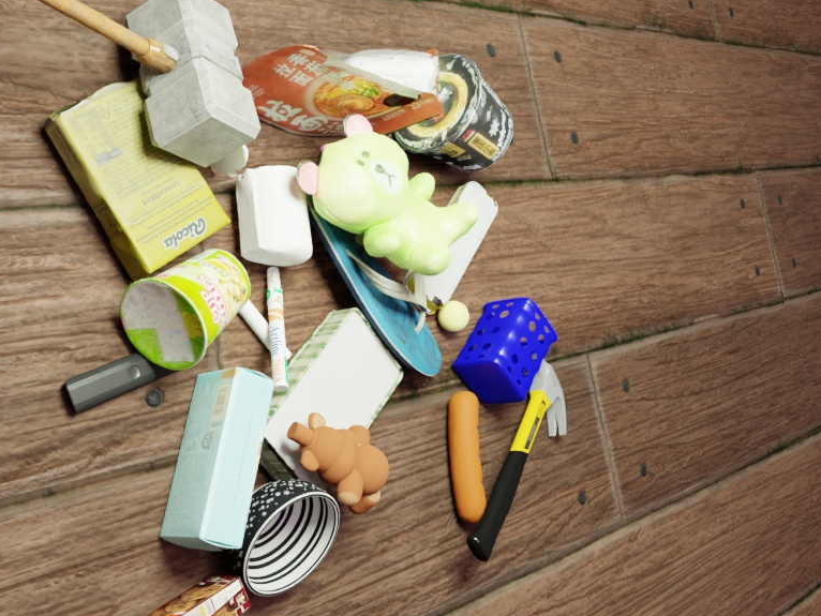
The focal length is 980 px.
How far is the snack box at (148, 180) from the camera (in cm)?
98.8
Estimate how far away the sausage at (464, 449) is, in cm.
123.9
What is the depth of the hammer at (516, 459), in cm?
127.8
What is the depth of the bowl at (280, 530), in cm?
100.3
